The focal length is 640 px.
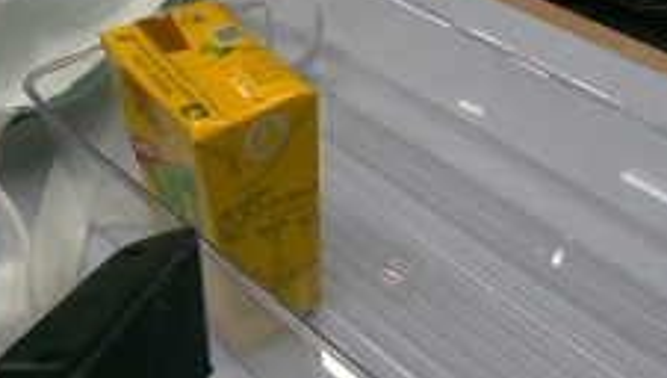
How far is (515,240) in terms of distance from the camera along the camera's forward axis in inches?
11.65

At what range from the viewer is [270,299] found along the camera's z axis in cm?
18.4

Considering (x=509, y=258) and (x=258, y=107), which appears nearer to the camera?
(x=258, y=107)

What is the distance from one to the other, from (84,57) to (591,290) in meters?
0.260

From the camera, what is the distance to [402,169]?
0.331m

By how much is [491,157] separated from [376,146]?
0.203ft

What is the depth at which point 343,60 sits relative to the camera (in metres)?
0.406

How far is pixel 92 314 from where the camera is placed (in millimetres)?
73

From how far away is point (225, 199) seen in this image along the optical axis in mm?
194

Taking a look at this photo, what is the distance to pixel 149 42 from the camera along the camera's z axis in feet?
0.672

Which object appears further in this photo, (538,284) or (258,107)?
(538,284)

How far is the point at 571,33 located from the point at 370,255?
0.243 m

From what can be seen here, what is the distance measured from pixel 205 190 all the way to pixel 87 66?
17.1 cm

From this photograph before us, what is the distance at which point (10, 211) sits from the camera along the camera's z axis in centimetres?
25.0

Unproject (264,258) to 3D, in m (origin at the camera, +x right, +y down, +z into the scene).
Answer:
(-0.023, 0.024, 0.220)

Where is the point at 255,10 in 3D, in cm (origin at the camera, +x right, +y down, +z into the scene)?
(-3.7, -8.7, 32.3)

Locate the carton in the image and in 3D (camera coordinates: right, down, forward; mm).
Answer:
(228,172), at (-30, -5, 189)
